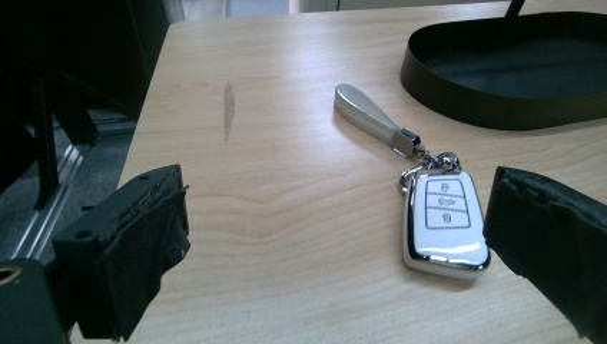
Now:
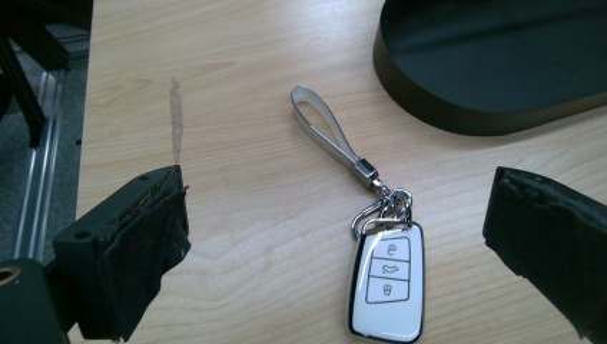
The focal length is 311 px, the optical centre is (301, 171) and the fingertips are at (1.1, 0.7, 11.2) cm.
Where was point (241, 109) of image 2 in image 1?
[288, 103]
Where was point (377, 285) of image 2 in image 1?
[435, 214]
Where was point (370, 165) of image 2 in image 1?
[411, 133]
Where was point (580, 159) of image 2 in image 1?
[604, 149]
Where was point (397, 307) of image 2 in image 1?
[460, 233]
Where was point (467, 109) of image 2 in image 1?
[493, 95]
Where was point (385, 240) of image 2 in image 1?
[437, 180]
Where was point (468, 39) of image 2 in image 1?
[479, 72]
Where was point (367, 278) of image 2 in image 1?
[424, 209]
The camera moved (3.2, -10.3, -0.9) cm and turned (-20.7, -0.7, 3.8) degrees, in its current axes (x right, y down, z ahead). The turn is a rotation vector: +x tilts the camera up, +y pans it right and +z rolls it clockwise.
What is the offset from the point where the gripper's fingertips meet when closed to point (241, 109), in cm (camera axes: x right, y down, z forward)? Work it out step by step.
Match in image 1: (288, 103)
Lens distortion: small
With the camera's turn undone = (288, 103) rotated by (20.7, 0.7, -3.8) degrees = (281, -30)
Shift in y = -30 - 109 = -139 px
Pixels from centre = -30 - 171 = -201 px
Depth = (focal length × move down - pixels from centre × move ahead) / shift = (311 × (-10.3) - (-201) × (-0.9)) / (-139) = (-3203.3 - 180.9) / (-139) = -3384.2 / (-139) = 24.3 cm
Right of the camera = (x - centre x) × depth / focal length = (241 - 301) × 24.3 / 311 = -4.7 cm
Down from the camera = (y - centre y) × depth / focal length = (109 - 171) × 24.3 / 311 = -4.8 cm
From the fingertips = (right, down, depth) - fingertips = (-4.7, -4.8, 24.3) - (1.1, 0.7, 11.2) = (-5.8, -5.5, 13.1) cm
Between the fingers? no
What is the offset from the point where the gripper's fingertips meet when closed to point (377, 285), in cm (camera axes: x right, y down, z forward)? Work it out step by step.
Match in image 1: (435, 214)
Lens distortion: small
With the camera's turn undone = (435, 214) rotated by (20.7, 0.7, -3.8) degrees = (441, 91)
Shift in y = 91 - 285 = -194 px
Pixels from centre = 91 - 171 = -80 px
Depth = (focal length × move down - pixels from centre × move ahead) / shift = (311 × (-10.3) - (-80) × (-0.9)) / (-194) = (-3203.3 - 72) / (-194) = -3275.3 / (-194) = 16.9 cm
Right of the camera = (x - centre x) × depth / focal length = (377 - 301) × 16.9 / 311 = 4.1 cm
Down from the camera = (y - centre y) × depth / focal length = (285 - 171) × 16.9 / 311 = 6.2 cm
From the fingertips = (right, down, depth) - fingertips = (4.1, 6.2, 16.9) - (1.1, 0.7, 11.2) = (3.0, 5.5, 5.7) cm
Between the fingers? no
